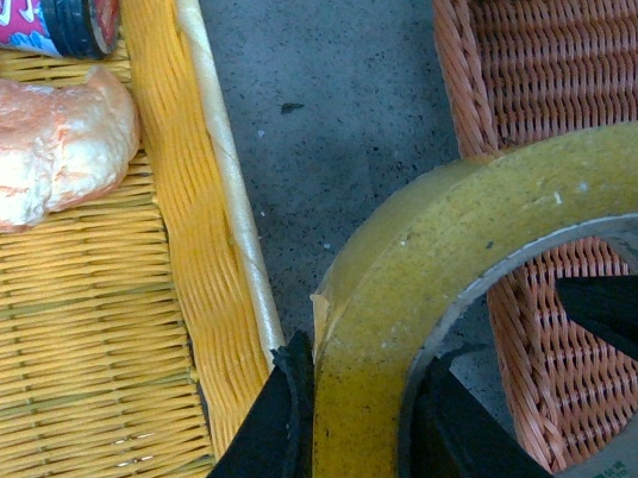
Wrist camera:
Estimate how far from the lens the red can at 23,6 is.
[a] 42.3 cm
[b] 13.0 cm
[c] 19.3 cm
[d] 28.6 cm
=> c
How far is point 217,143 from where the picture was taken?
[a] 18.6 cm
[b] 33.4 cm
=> a
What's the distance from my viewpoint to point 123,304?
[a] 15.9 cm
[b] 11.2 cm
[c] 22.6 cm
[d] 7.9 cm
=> c
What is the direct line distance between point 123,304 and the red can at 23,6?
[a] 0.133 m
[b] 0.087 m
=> a
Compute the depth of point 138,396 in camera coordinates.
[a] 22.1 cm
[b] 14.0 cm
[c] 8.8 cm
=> a
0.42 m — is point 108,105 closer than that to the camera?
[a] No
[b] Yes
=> b
